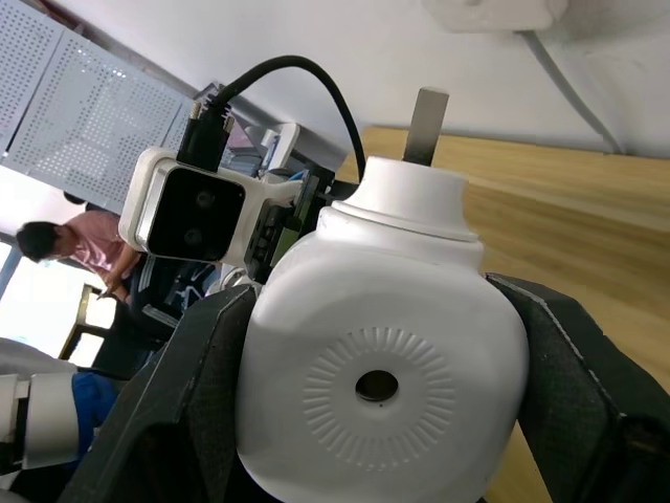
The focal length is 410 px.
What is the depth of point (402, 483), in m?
0.082
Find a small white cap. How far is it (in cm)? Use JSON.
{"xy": [401, 194], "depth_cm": 8.1}
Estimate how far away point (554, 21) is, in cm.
20.5
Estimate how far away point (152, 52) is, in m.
1.109
